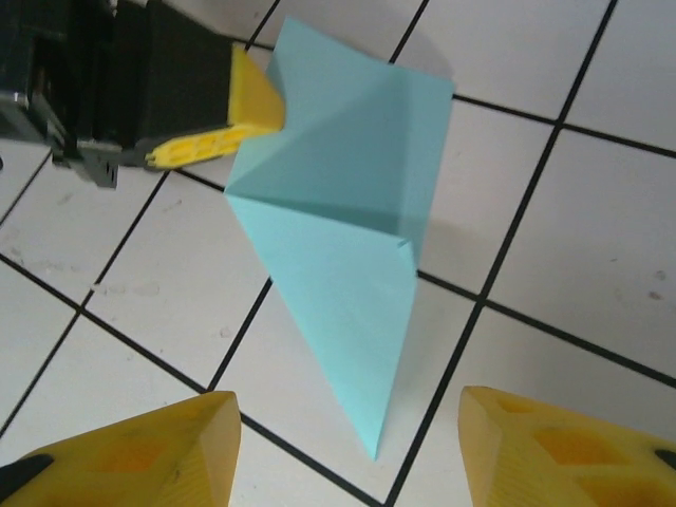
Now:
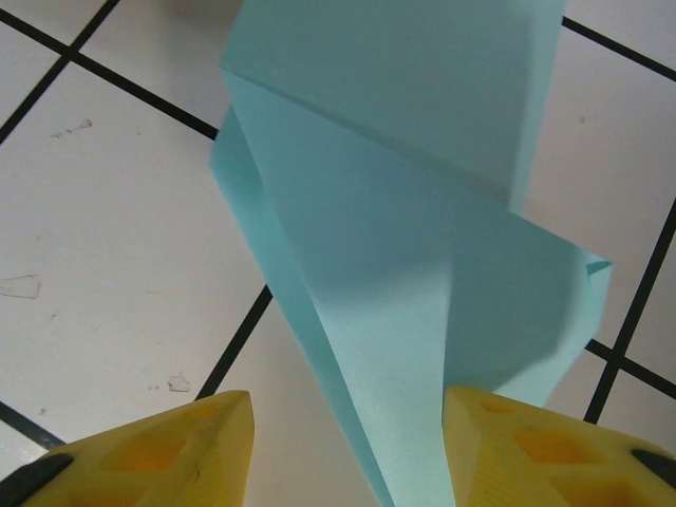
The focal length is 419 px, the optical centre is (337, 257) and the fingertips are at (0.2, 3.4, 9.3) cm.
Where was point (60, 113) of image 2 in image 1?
[167, 198]
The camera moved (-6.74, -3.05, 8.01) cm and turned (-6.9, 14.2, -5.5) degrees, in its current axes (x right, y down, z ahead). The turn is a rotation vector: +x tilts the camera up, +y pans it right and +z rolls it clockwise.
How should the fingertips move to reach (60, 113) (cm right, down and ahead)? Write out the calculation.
Match in image 1: (167, 198)
Lens distortion: small
With the camera's turn undone = (167, 198) rotated by (6.9, -14.2, 5.5) degrees = (32, 107)
Shift in x = 32 - 60 = -28 px
Pixels from centre = 32 - 337 = -305 px
Depth = (focal length * move right - pixels from centre * move ahead) / shift = (419 * (-6.74) - (-305) * 8.01) / (-28) = (-2824.06 - (-2443.05)) / (-28) = -381.01 / (-28) = 13.6 cm
Right of the camera ~ -9.1 cm
Down from the camera ~ -4.8 cm
Offset = (right, down, depth) - fingertips = (-9.1, -4.8, 13.6) - (0.2, 3.4, 9.3) = (-9.3, -8.2, 4.3) cm
Between the fingers? no
